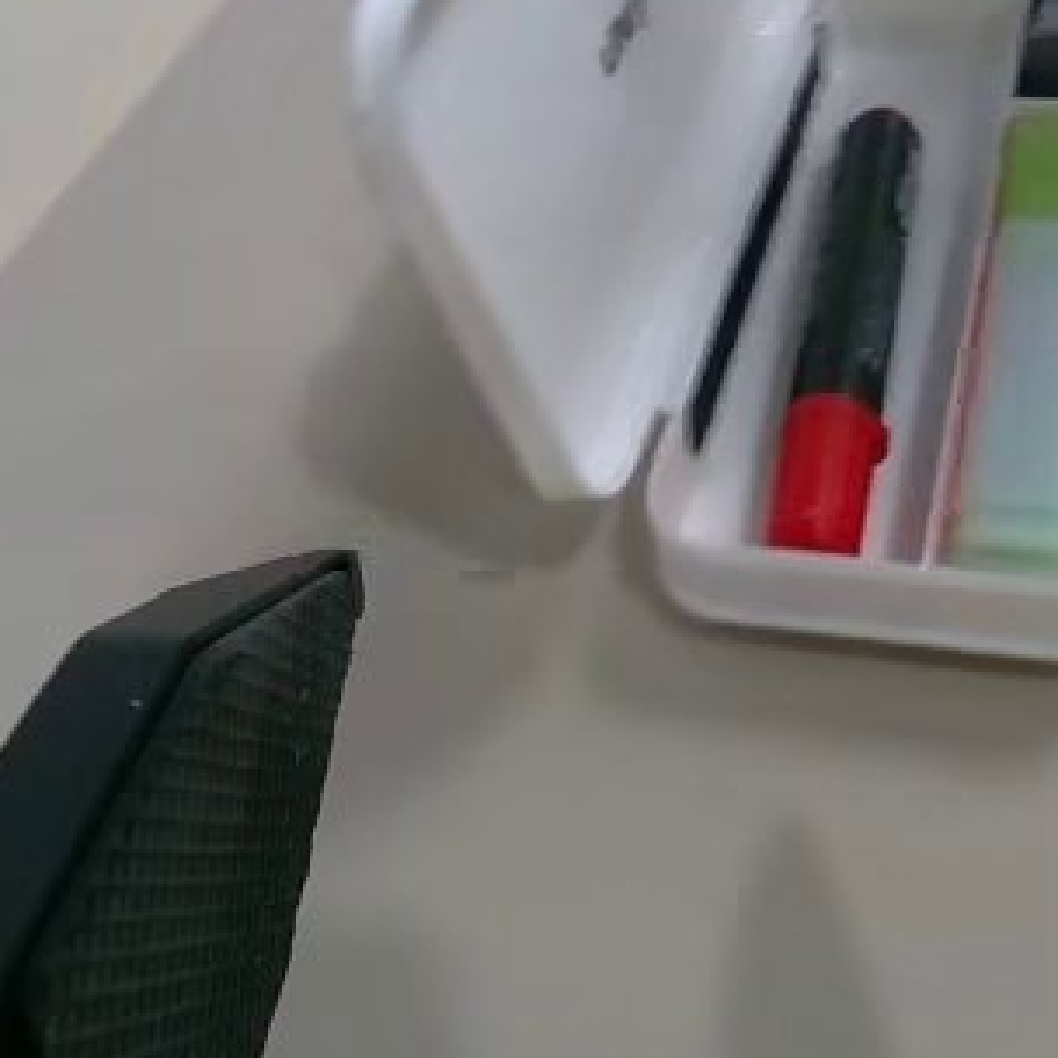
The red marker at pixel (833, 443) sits 9 in from the camera.
